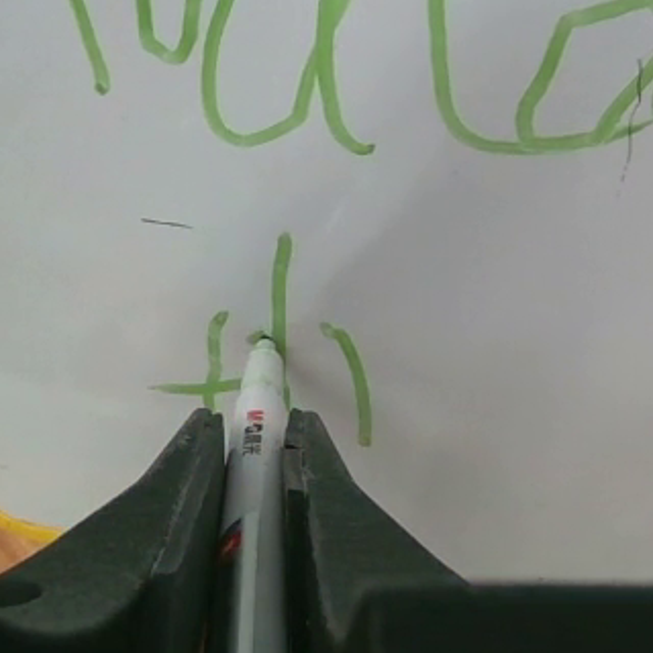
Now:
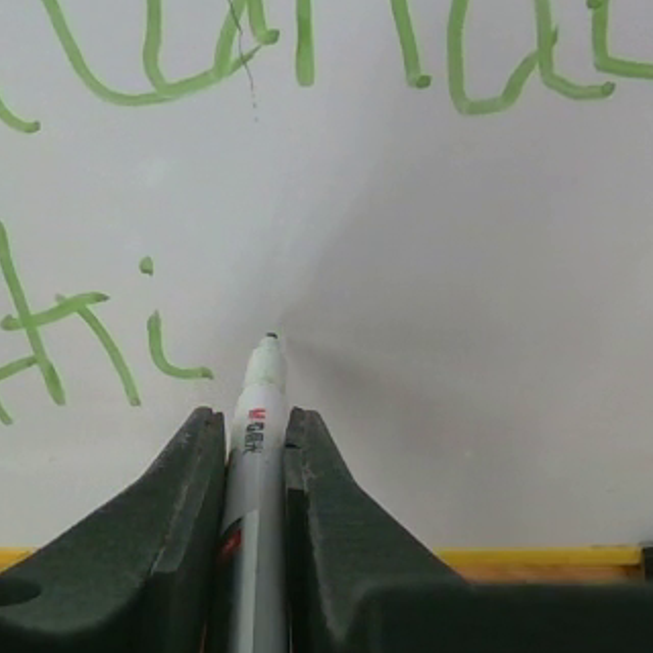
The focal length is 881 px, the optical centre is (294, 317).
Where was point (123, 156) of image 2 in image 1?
[455, 199]
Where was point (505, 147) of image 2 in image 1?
out of view
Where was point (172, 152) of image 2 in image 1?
[511, 206]
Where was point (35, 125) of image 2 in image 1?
[369, 148]
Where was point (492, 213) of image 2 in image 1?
out of view
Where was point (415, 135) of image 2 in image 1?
out of view
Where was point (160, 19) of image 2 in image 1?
[554, 69]
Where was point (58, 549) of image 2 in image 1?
on the gripper
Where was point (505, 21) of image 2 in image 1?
out of view
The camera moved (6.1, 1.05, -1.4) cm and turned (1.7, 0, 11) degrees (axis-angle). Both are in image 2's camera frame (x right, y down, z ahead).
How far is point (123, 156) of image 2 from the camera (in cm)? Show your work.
In image 1: (455, 199)
Lens distortion: small
Without the rotation = (455, 199) rotated by (-1.7, 0, -11) degrees = (431, 197)
Shift in x = 431 - 123 = 308 px
Pixels from centre = 431 - 294 = 137 px
Depth = (focal length * move right - pixels from centre * move ahead) / shift = (881 * 6.1 - 137 * (-1.4)) / 308 = (5374.1 - (-191.8)) / 308 = 5565.9 / 308 = 18.1 cm
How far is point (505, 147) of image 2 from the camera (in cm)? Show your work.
In image 1: out of view, so can't triangulate
Depth ~ 17.0 cm
